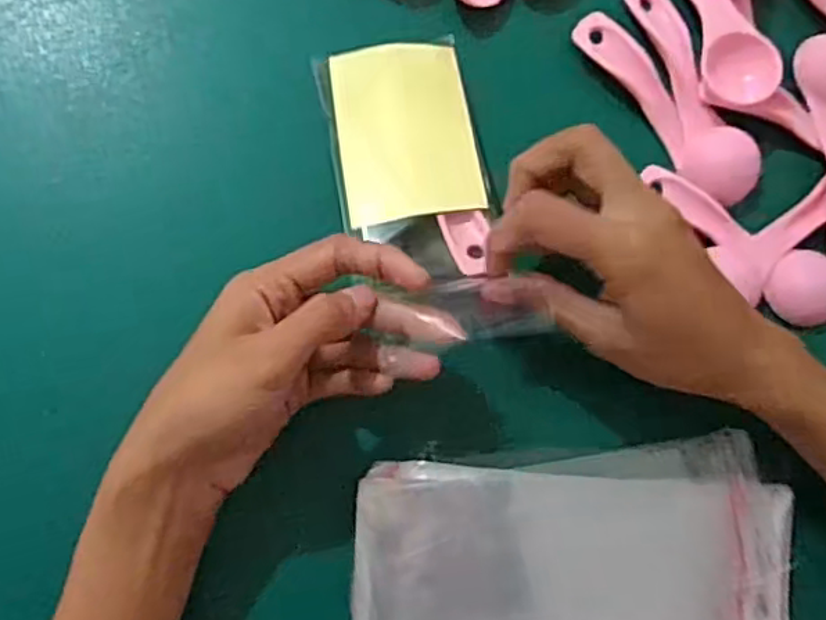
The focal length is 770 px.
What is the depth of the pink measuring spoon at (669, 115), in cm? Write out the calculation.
Edge pixels: (571, 33), (754, 188)
Real size parallel to the image plane ≈ 11.6 cm
Apparent size = √((754 − 571)² + (188 − 33)²) = 240 px
Distance from the camera = focal length × real size / apparent size = 770 × 11.6 / 240 = 37.2 cm
